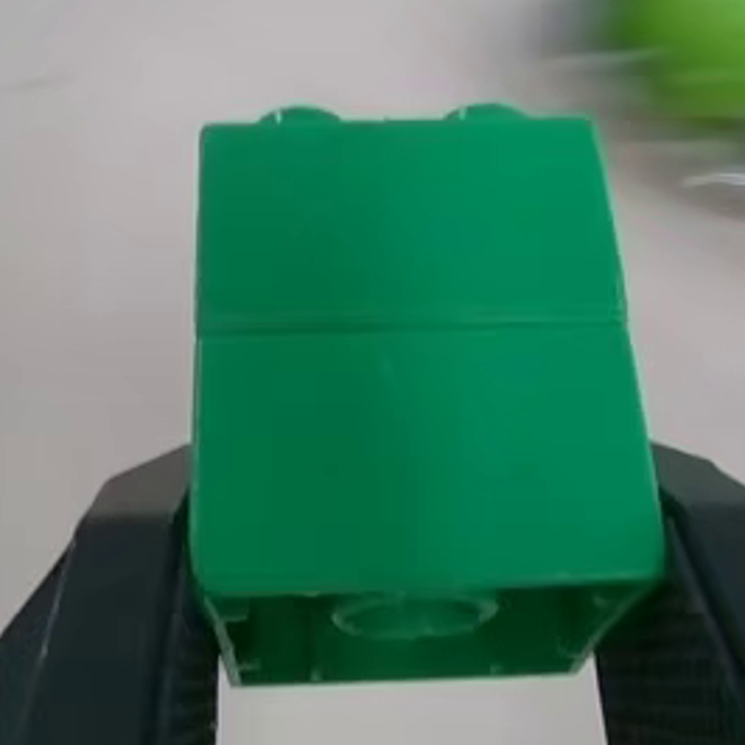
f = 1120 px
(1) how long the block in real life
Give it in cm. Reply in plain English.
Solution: Estimated 4.5 cm.
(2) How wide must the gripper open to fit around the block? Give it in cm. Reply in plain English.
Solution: My estimate is 3.1 cm.
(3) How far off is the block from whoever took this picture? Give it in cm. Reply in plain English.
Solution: Approximately 7.7 cm.
